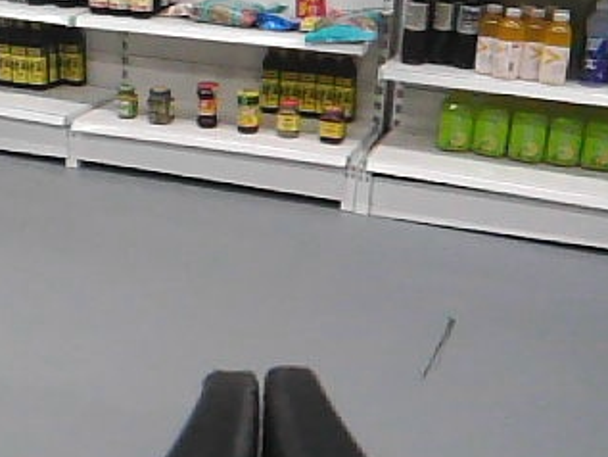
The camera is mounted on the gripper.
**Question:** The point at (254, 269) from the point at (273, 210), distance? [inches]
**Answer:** 15.5 inches

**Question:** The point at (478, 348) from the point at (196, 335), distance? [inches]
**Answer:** 23.5 inches

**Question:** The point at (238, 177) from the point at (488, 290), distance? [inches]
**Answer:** 33.2 inches

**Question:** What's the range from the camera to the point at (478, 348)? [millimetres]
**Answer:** 2039 millimetres

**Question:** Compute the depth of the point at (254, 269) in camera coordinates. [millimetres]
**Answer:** 2331 millimetres

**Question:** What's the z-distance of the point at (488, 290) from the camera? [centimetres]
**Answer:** 230.4 centimetres

